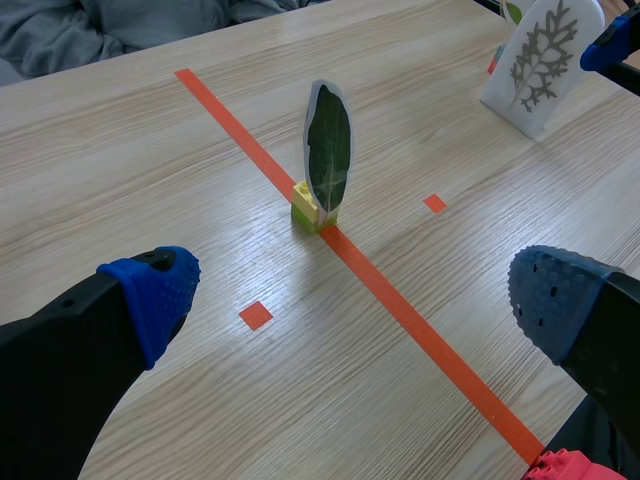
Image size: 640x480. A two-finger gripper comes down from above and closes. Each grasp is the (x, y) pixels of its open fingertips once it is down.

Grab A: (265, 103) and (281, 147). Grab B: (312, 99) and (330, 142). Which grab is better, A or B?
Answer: B

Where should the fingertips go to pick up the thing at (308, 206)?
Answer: [[298, 113], [353, 122]]

